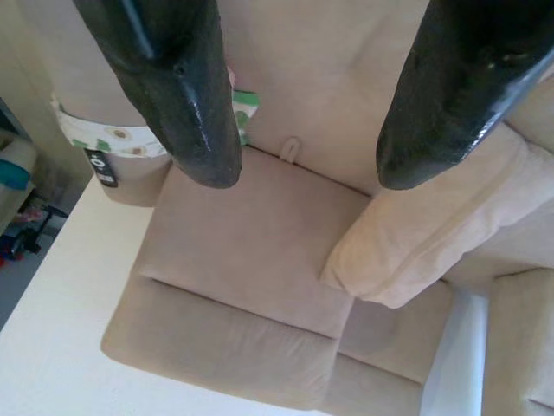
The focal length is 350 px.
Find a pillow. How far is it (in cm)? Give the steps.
Pixel: (434, 225)
Edges: (336, 287), (535, 145)
Size in the image = sqrt((535 - 336)^2 + (287 - 145)^2) = 244 px
Physical size ≈ 53.3 cm
Depth = focal length * physical size / size in the image = 350 * 53.3 / 244 = 76.5 cm
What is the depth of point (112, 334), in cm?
85.0
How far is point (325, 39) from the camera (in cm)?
59.4
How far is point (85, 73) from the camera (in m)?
0.56
